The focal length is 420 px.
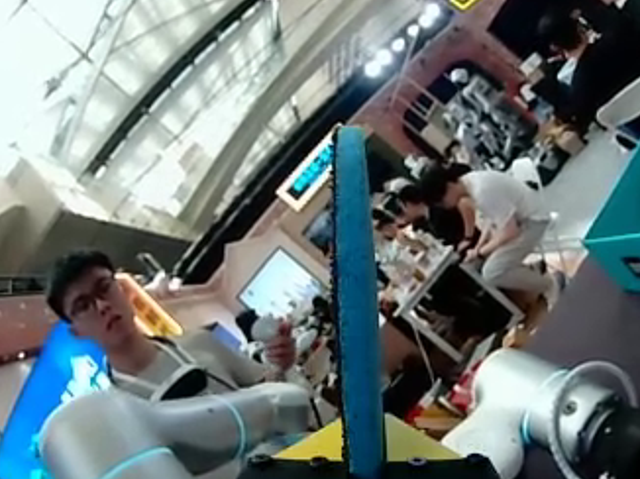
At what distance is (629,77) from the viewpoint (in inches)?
54.36

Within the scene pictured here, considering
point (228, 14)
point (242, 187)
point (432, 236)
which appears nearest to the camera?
point (432, 236)

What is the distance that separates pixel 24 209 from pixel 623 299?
6.118 metres

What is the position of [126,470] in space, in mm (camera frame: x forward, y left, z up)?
(304, 183, -203)

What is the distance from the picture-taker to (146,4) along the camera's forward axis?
190.43 inches

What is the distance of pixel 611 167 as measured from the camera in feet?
9.073

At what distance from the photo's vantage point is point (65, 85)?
15.207 feet

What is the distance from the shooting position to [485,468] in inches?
2.91

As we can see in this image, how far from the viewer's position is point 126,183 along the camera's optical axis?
6429 mm

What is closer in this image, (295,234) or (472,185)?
(472,185)

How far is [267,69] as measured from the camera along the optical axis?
6835mm

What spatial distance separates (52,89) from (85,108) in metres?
0.684

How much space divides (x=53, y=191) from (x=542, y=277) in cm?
561.2

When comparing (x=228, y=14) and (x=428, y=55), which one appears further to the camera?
(x=428, y=55)

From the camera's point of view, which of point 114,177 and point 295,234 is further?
point 295,234

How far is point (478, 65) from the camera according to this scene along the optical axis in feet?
20.363

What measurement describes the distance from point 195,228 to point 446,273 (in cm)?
616.6

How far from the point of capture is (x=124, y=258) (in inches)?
255.63

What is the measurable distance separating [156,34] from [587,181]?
599.9 centimetres

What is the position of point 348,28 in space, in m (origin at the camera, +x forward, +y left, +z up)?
(6.347, -0.392, 3.578)

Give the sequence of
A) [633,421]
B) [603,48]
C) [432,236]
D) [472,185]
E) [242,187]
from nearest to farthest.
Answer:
[633,421]
[603,48]
[472,185]
[432,236]
[242,187]

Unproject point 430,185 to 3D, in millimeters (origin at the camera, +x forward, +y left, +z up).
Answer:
(2378, -652, 326)

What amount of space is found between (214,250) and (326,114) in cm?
334.8
